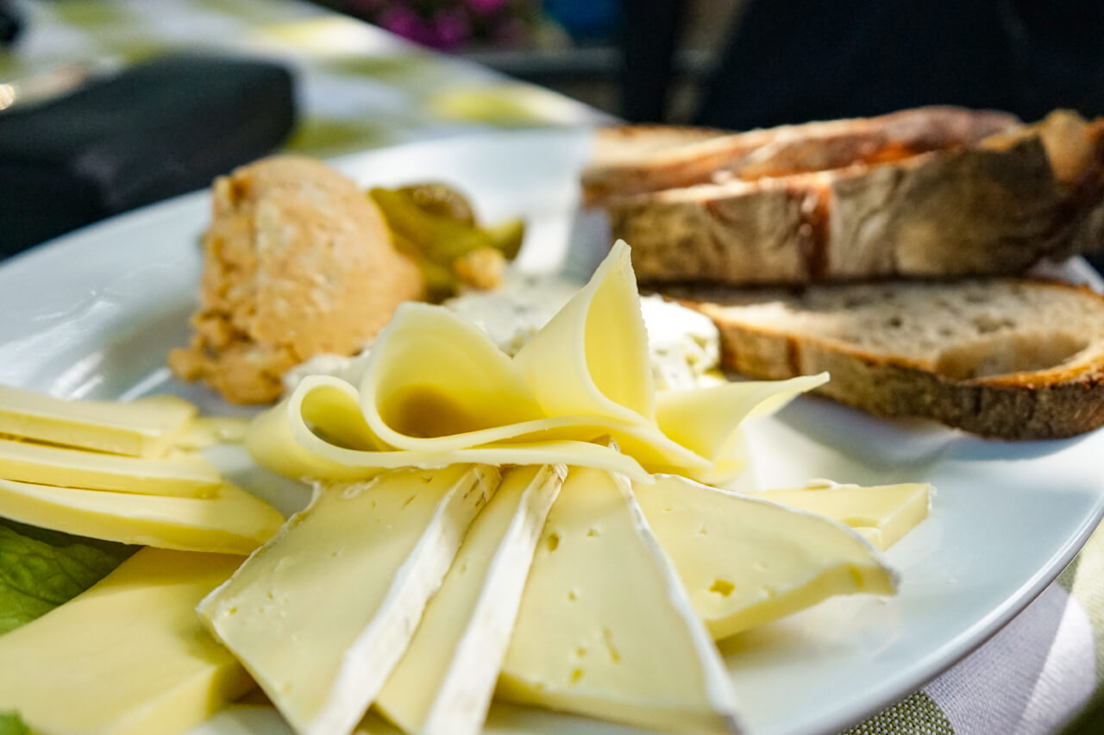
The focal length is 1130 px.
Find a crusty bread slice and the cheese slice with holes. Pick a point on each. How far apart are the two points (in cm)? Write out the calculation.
Crusty bread slice: pixel (771, 150), depth ≈ 29.9 cm
Cheese slice with holes: pixel (755, 553), depth ≈ 16.7 cm
Difference in the image plane ≈ 8.9 cm
Depth difference = 29.9 - 16.7 = 13.2 cm
Distance = √(difference in the image plane² + depth difference²) = √(8.9² + 13.2²) = 15.9 cm
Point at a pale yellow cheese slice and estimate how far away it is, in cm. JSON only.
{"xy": [351, 455], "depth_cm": 18.3}
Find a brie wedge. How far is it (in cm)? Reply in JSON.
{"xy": [613, 620], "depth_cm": 15.7}
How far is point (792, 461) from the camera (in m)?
0.225
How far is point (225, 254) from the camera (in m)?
0.255
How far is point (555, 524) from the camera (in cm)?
17.4
